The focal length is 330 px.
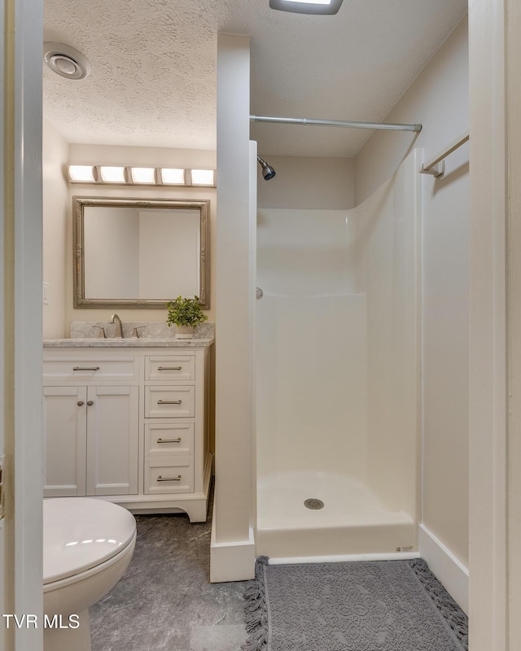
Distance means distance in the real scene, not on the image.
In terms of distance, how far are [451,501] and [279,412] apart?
1101mm

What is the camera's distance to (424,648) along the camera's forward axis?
1045 mm

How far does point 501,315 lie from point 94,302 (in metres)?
2.33

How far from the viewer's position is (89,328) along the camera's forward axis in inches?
88.5

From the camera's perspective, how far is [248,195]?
1.37 meters

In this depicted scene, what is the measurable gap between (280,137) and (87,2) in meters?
1.19

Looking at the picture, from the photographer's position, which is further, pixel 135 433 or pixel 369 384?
pixel 369 384

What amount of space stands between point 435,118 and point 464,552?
1750 mm

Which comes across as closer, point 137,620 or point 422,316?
point 137,620

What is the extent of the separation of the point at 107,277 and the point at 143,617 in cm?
190

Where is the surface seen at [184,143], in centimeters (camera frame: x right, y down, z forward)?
(-53, -126, 226)

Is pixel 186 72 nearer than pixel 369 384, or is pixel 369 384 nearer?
pixel 186 72

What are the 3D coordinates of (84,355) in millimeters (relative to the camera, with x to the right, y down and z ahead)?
(-955, 161, 1769)

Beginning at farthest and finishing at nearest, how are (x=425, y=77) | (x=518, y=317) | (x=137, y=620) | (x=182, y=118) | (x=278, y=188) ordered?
(x=278, y=188) > (x=182, y=118) > (x=425, y=77) > (x=137, y=620) > (x=518, y=317)

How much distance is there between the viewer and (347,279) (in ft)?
7.84

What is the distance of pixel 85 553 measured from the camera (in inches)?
32.9

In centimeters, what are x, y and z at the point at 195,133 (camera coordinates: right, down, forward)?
(-42, -126, 214)

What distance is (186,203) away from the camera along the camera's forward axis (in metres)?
2.30

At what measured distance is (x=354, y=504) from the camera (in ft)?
5.95

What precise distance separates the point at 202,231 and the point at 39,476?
82.8 inches

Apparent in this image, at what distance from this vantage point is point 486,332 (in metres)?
0.54

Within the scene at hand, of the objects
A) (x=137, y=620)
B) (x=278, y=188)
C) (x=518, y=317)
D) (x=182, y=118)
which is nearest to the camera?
(x=518, y=317)

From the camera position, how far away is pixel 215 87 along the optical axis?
5.60 ft
